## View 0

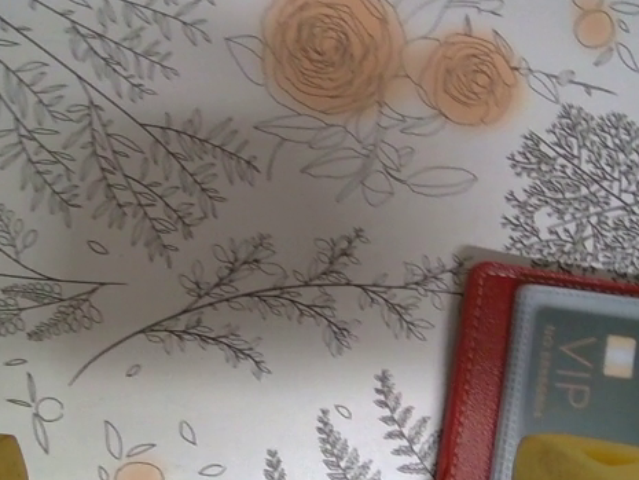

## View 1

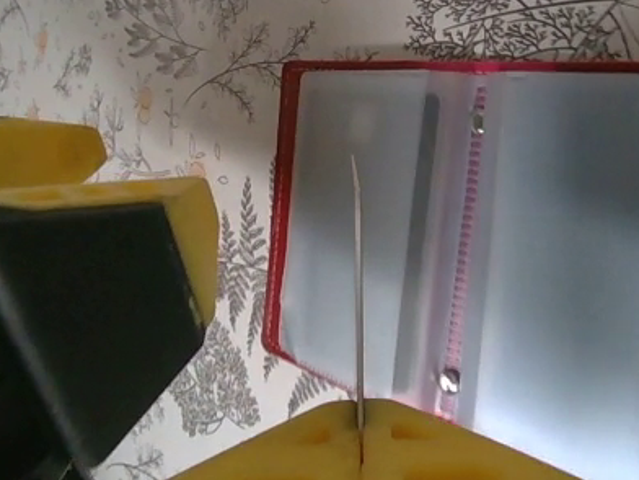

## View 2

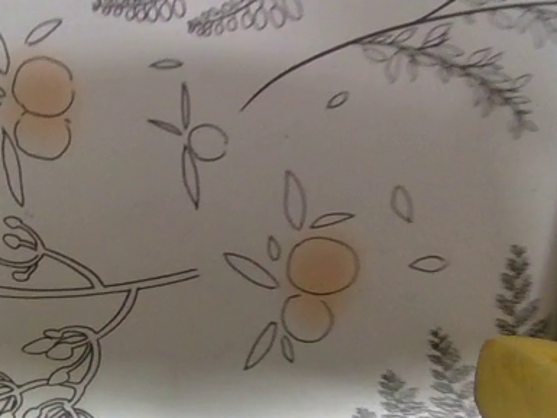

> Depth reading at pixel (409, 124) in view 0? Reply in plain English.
The image puts pixel (409, 124) in view 0 at a depth of 154 millimetres.
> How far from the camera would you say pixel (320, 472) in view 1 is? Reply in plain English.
The camera is separated from pixel (320, 472) in view 1 by 73 millimetres.
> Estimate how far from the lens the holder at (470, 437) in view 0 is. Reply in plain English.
As far as I can tell, the holder at (470, 437) in view 0 is 146 millimetres from the camera.
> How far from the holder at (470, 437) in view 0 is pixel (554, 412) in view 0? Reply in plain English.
The vector from pixel (554, 412) in view 0 to the holder at (470, 437) in view 0 has a length of 23 millimetres.
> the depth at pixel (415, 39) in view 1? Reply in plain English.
Seen from the camera, pixel (415, 39) in view 1 lies at a depth of 185 millimetres.
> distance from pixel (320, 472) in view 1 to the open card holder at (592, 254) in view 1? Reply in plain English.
The vector from pixel (320, 472) in view 1 to the open card holder at (592, 254) in view 1 has a length of 104 millimetres.
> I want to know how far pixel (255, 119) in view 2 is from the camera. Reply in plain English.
The distance between the lens and pixel (255, 119) in view 2 is 97 millimetres.
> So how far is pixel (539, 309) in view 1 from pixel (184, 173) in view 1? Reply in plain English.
distance from pixel (539, 309) in view 1 to pixel (184, 173) in view 1 is roughly 172 millimetres
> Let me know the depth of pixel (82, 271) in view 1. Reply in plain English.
The camera is separated from pixel (82, 271) in view 1 by 127 millimetres.
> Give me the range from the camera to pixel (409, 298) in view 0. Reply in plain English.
Pixel (409, 298) in view 0 is at a depth of 152 millimetres.
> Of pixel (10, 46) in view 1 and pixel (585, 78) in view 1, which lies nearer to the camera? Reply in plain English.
Of pixel (585, 78) in view 1 and pixel (10, 46) in view 1, the one nearer the lens is pixel (585, 78) in view 1.
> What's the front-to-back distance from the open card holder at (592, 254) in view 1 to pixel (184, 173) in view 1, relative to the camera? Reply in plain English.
The difference in camera distance, pixel (184, 173) in view 1 minus the open card holder at (592, 254) in view 1, is 131 millimetres.
